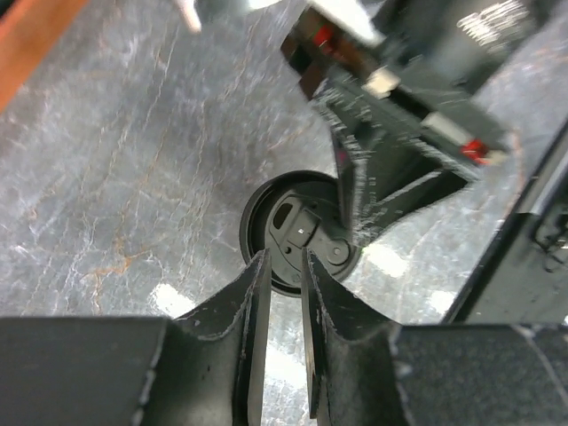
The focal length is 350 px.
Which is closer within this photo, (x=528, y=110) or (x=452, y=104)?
(x=452, y=104)

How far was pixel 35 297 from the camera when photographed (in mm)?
286

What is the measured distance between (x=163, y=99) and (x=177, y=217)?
0.344 feet

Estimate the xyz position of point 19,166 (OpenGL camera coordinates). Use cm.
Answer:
(-22.0, 3.9, -28.1)

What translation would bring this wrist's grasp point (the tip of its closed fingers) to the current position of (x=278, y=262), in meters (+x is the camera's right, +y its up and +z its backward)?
(-0.005, -0.013, -0.076)

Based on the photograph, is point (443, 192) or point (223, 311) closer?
point (223, 311)

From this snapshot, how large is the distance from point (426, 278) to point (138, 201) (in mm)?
295

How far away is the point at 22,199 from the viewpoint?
28.2 centimetres

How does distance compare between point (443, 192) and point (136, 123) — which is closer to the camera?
point (443, 192)

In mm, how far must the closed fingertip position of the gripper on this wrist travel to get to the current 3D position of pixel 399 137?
70

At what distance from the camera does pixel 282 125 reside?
1.080ft

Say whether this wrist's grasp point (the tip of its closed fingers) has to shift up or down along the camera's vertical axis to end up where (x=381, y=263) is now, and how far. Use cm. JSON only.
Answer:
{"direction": "down", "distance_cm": 3.1}

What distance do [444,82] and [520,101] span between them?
0.342 metres

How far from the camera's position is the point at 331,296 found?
0.302 feet

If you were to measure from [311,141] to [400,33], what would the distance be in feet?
0.684

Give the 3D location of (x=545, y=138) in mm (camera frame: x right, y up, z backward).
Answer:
(296, 88, -398)

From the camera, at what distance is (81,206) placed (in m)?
0.292

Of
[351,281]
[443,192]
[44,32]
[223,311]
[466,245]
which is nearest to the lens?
[223,311]

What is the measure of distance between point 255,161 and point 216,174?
3.8 cm

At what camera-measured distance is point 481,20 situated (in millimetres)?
125

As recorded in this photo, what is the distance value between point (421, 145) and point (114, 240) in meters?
0.261

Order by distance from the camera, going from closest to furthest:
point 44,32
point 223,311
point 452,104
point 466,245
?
point 223,311, point 452,104, point 44,32, point 466,245

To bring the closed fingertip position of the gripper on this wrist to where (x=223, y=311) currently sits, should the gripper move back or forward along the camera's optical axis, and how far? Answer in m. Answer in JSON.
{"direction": "back", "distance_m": 0.067}

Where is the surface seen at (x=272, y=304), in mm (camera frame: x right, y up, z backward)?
(-15, -86, -330)

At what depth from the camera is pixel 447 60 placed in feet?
0.428

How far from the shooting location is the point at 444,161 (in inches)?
6.16

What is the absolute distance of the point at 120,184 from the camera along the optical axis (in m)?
0.299
